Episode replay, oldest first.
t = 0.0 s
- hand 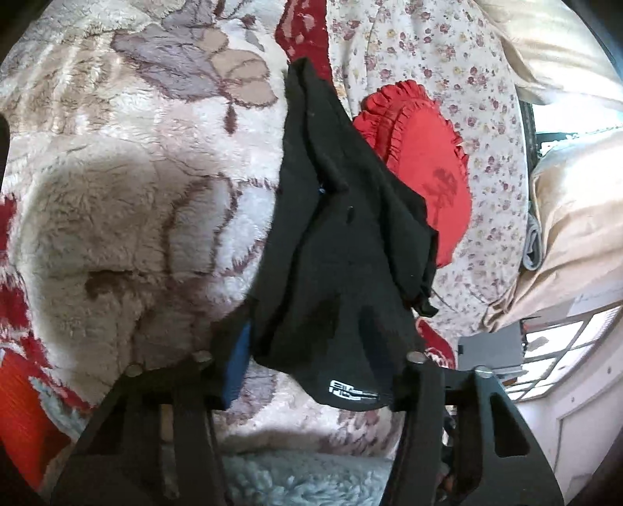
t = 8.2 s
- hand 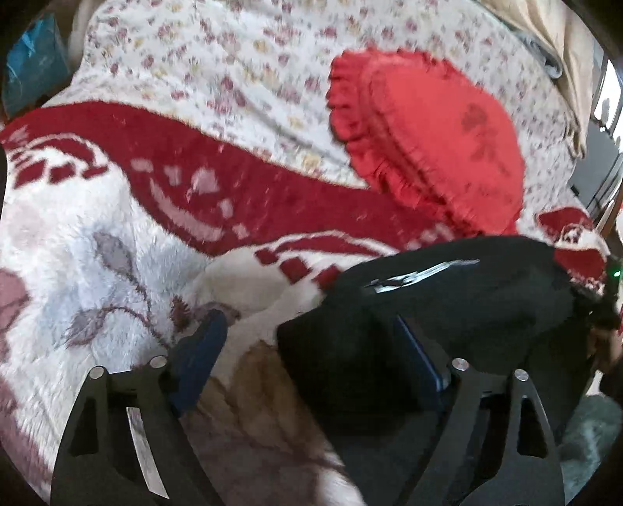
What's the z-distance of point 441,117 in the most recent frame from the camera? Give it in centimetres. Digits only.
24.7
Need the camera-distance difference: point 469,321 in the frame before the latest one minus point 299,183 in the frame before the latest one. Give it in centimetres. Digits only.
73.6
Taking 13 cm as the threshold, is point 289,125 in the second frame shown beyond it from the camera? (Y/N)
Y
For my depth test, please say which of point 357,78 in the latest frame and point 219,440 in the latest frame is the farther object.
point 357,78 in the latest frame
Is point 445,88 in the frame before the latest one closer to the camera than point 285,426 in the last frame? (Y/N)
N
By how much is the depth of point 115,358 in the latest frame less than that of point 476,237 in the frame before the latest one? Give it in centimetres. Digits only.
57.6
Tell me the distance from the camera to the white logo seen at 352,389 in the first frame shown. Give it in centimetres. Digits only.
16.3
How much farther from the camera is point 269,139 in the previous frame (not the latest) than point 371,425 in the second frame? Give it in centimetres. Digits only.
4.6
